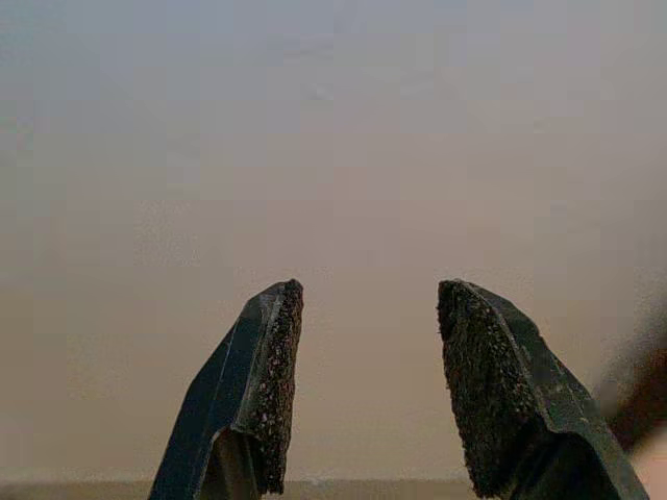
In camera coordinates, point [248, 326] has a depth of 8.4 cm.
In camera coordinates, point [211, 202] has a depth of 34.9 cm.
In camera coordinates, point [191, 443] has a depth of 6.4 cm.
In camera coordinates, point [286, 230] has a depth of 36.1 cm.
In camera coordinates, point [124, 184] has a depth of 34.7 cm.
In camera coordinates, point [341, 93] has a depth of 27.1 cm.
